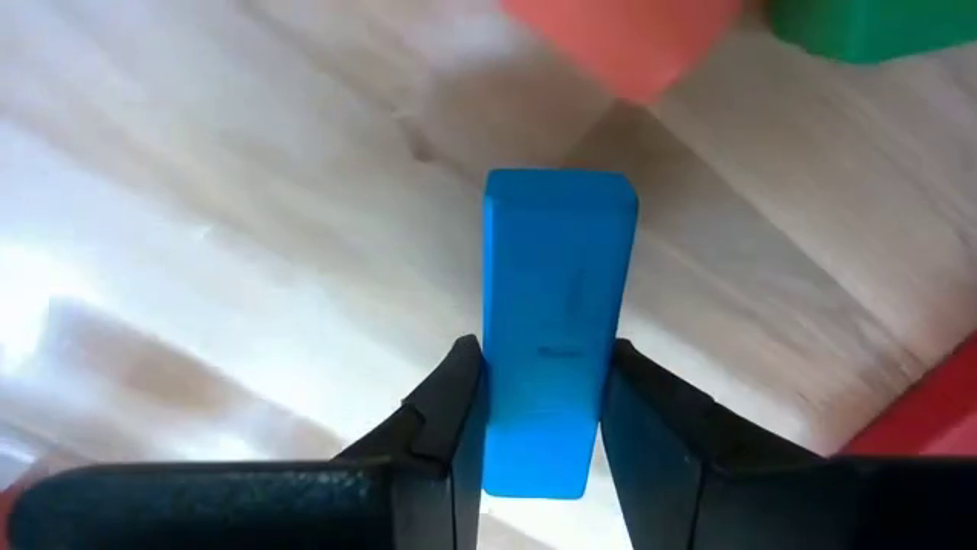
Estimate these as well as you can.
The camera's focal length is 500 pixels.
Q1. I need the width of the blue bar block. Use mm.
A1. ~23 mm.

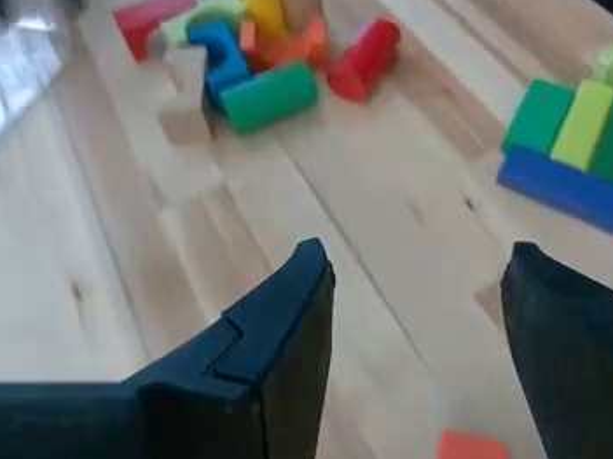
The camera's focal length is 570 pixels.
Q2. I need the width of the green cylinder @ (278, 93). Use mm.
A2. ~31 mm.

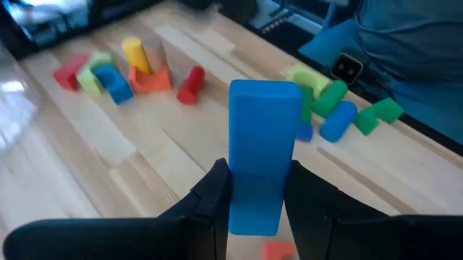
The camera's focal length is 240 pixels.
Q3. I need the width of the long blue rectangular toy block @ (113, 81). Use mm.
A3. ~31 mm.

